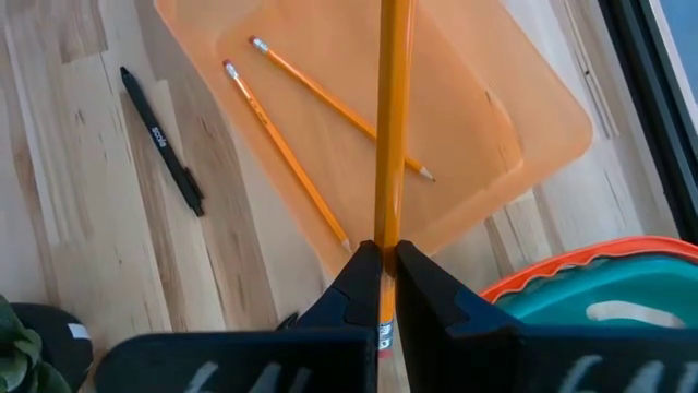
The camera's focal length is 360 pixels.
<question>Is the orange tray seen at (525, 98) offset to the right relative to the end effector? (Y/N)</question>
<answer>Y</answer>
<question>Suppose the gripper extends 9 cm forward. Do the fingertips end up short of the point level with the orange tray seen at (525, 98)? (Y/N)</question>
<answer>Y</answer>
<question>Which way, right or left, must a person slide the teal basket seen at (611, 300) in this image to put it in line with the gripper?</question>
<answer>left</answer>
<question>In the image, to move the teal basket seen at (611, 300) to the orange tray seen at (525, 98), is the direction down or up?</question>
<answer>up</answer>
